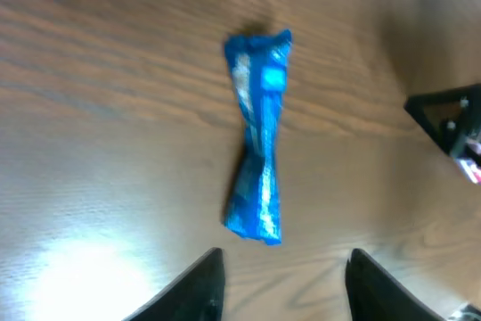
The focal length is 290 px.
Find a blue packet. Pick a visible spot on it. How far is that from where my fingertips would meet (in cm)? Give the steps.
Where the fingertips would meet: pixel (281, 263), depth: about 9.5 cm
Blue packet: pixel (256, 53), depth: about 24.2 cm
Forward = object depth - fingertip depth = 24.2 - 9.5 = 14.7 cm
Right of the fingertips: about -2.2 cm
Down from the fingertips: about -12.3 cm
Distance = sqrt(forward^2 + right^2 + down^2) = sqrt(14.7^2 + (-2.2)^2 + (-12.3)^2) = 19.3 cm
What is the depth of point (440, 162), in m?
0.540
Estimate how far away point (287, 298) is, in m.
0.372
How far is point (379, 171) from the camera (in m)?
0.433
